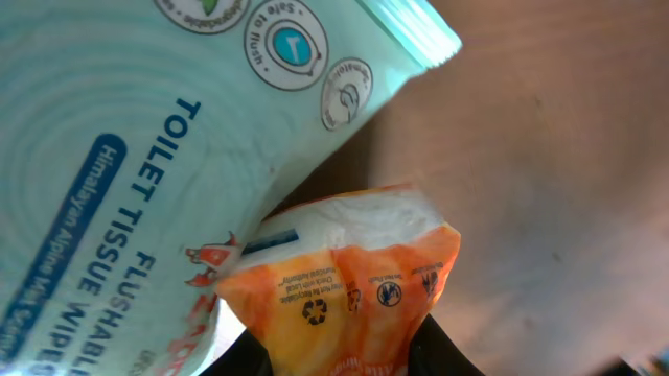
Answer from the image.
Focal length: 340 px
**the camera and the surface at (82, 358) less than 10 cm apart?**
Yes

**the camera and the surface at (393, 221) less than 3.3 cm apart?**
No

**the camera and the surface at (280, 184) less than 18 cm apart?**
Yes

**the camera and the surface at (607, 205) less than 10 cm apart?**
No

**the camera and the surface at (620, 27) less than 20 cm apart?**
Yes

**the camera and the surface at (451, 298) less than 30 cm apart?**
Yes

